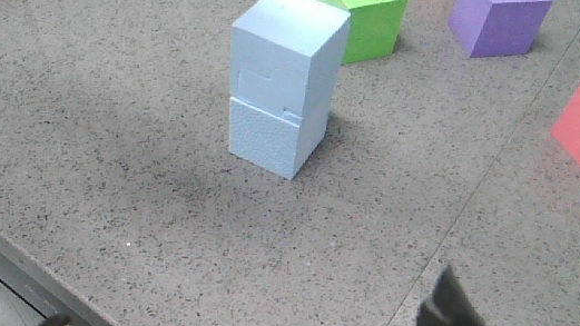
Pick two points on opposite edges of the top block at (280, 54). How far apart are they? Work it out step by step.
Actual size ≈ 7.9 cm
Edge pixels: (232, 41), (336, 69)
Size in pixels = sqrt((336 - 232)^2 + (69 - 41)^2) = 108 px
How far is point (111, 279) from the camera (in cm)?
37.6
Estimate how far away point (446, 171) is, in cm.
44.8
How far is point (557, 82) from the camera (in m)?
0.524
